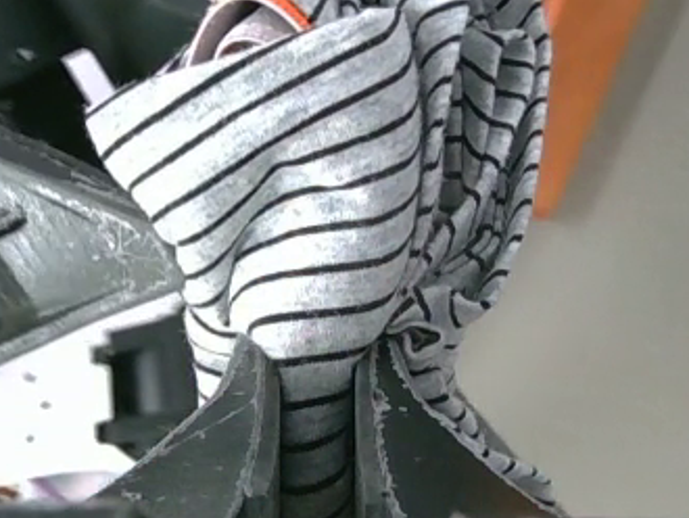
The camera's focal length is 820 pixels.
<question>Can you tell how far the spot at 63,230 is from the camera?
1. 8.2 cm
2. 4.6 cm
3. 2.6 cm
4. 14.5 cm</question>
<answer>4</answer>
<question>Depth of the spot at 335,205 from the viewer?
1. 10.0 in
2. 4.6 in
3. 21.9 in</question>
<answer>2</answer>
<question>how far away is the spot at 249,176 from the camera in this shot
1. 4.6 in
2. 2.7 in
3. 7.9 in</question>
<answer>1</answer>
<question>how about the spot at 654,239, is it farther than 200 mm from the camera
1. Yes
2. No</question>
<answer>1</answer>
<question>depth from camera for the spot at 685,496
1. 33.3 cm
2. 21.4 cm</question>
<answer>1</answer>
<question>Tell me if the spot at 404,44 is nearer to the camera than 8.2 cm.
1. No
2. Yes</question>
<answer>1</answer>
